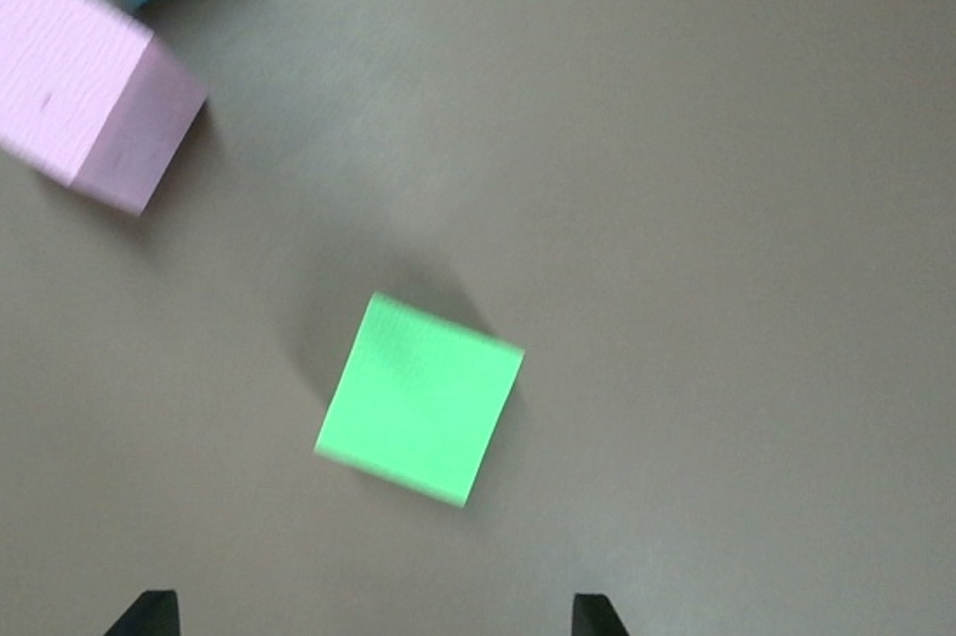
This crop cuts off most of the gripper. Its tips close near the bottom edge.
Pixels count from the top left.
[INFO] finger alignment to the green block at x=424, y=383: right 1.3 cm, up 5.3 cm
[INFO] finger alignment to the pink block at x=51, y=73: left 12.1 cm, up 16.4 cm
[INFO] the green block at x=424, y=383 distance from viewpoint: 24.8 cm
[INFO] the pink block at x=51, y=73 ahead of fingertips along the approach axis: 8.9 cm
